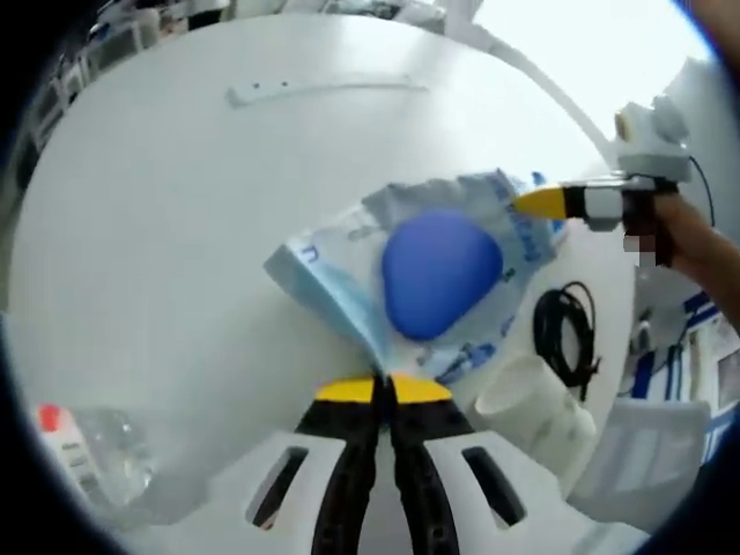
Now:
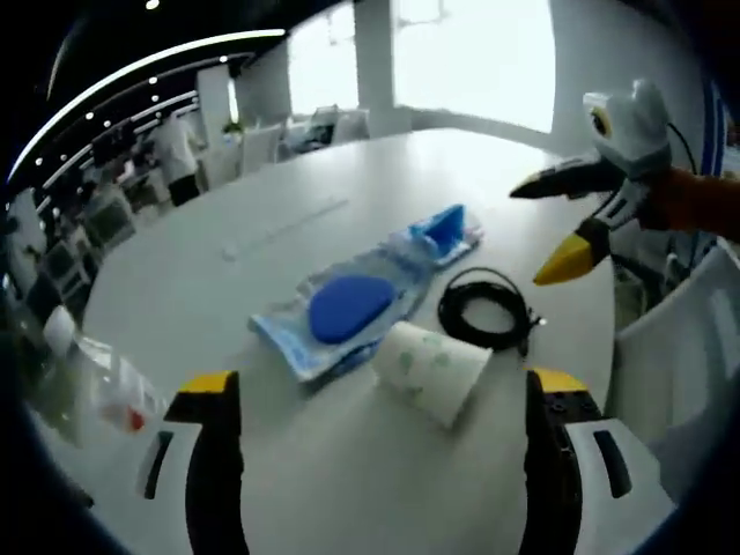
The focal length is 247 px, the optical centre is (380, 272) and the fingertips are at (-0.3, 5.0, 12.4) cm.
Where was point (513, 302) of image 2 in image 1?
[585, 334]
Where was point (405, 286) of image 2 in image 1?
[514, 264]
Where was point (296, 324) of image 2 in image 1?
[361, 281]
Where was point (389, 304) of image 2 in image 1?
[492, 287]
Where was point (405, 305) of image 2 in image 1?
[512, 299]
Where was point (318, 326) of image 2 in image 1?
[398, 302]
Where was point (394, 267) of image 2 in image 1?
[509, 225]
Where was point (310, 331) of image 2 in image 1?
[383, 305]
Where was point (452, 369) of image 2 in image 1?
[575, 441]
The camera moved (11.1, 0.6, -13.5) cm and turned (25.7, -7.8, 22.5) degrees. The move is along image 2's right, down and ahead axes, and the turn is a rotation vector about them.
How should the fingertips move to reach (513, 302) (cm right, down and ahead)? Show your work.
In image 1: (585, 334)
Lens distortion: too large to triangulate
Depth by eye: about 26.5 cm
Right of the camera: about 16.0 cm
Down from the camera: about 3.6 cm
From the fingertips = (right, down, depth) - fingertips = (16.0, 3.6, 26.5) - (-0.3, 5.0, 12.4) = (16.3, -1.4, 14.1) cm
Between the fingers? no
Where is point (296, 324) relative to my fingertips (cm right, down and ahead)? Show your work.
In image 1: (361, 281)
Lens distortion: small
Corrected for the turn = (361, 281) rotated by (-25.7, 7.8, -22.5) degrees = (423, 400)
Parallax in x = 423 - 296 = 127 px
Pixels from centre = 423 - 380 = 43 px
Depth = (focal length * move right - pixels from centre * move ahead) / parallax = (247 * 11.1 - 43 * (-13.5)) / 127 = (2741.7 - (-580.5)) / 127 = 3322.2 / 127 = 26.2 cm
Right of the camera: about -9.5 cm
Down from the camera: about 5.8 cm
From the fingertips = (right, down, depth) - fingertips = (-9.5, 5.8, 26.2) - (-0.3, 5.0, 12.4) = (-9.2, 0.8, 13.8) cm
Between the fingers? no
